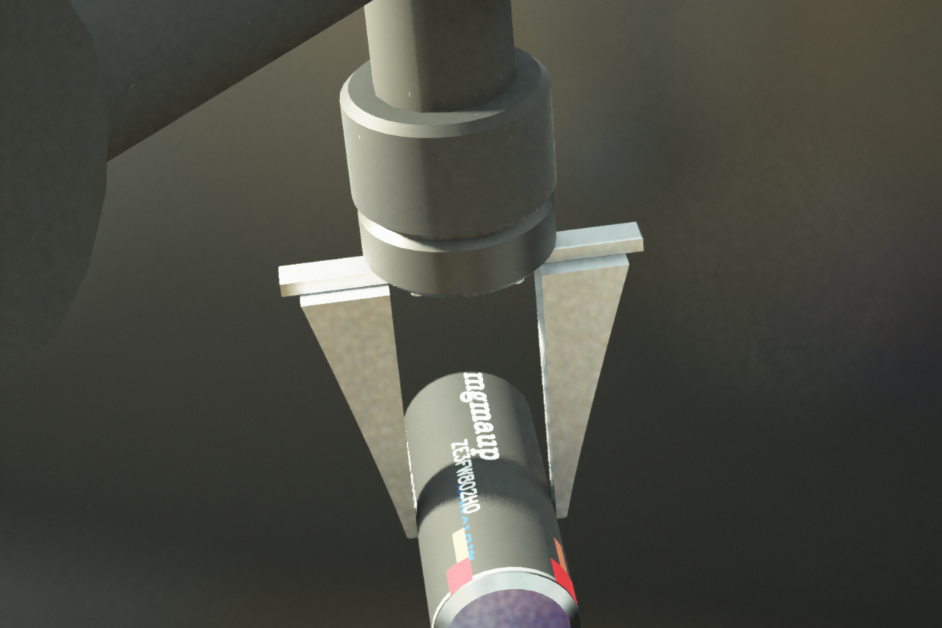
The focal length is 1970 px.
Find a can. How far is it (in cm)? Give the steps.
Location: (485, 509)
Edge pixels: (416, 515), (550, 495)
Apparent size = √((550 − 416)² + (515 − 495)²) = 135 px
Physical size ≈ 5.1 cm
Depth = focal length × physical size ÷ apparent size = 1970 × 5.1 ÷ 135 = 74.4 cm
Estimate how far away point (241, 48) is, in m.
0.417
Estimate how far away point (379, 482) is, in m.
1.014
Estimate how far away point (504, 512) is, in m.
0.717
